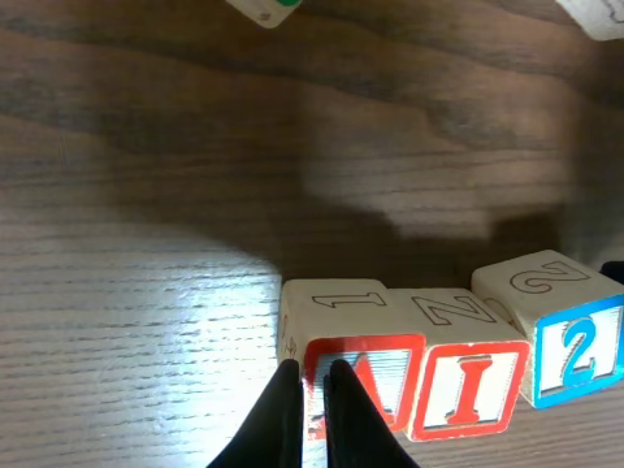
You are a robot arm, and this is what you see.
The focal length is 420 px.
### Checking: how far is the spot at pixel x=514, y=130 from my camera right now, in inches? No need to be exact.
~5 in

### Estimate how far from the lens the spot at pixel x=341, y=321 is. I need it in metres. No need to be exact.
~0.10 m

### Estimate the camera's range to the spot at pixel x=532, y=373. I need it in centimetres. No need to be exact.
~11 cm

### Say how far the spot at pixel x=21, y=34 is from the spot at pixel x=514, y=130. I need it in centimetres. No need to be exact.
~12 cm

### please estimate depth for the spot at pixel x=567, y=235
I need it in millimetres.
~135 mm

